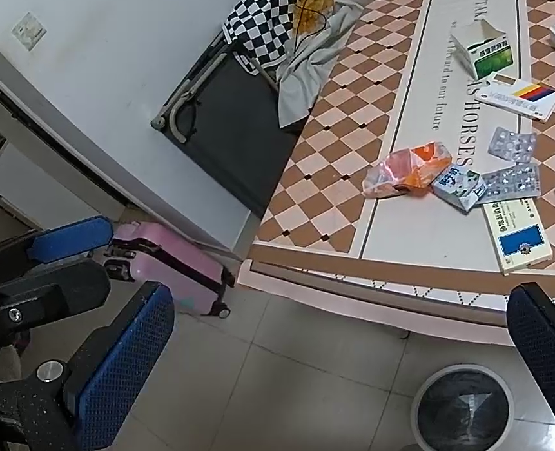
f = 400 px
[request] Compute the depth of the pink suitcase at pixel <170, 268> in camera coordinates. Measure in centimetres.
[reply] 141.1
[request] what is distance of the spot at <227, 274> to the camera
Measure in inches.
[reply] 66.3
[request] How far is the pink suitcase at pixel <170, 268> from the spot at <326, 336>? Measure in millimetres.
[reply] 603
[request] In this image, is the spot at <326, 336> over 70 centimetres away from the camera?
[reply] Yes.
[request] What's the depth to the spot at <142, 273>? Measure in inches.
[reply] 52.2
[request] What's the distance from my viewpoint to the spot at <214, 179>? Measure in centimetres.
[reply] 150.7
